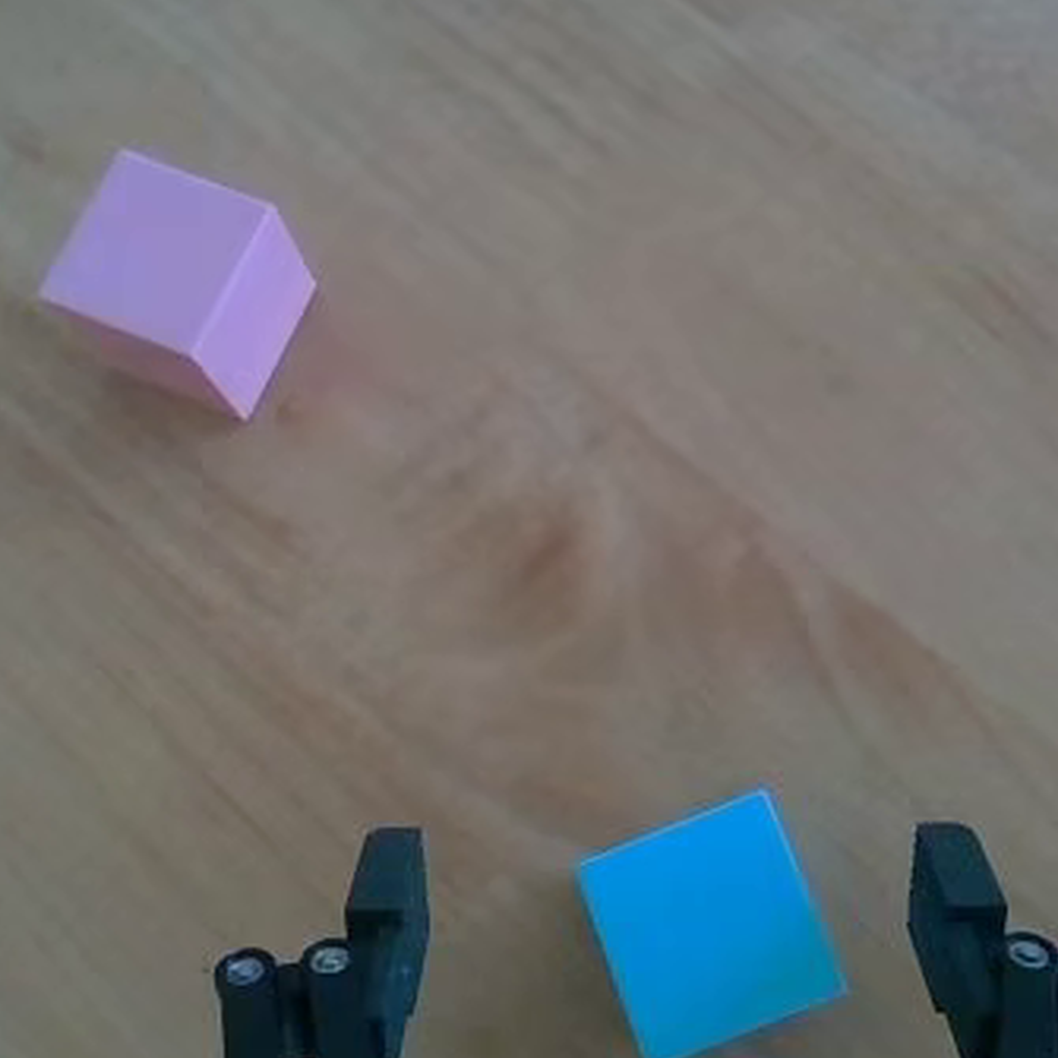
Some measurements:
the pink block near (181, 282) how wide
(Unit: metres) 0.041 metres
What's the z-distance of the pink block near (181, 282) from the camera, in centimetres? 20.4 centimetres
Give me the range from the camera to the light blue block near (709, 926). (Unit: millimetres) 175 millimetres
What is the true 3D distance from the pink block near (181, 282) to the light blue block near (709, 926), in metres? 0.132 metres
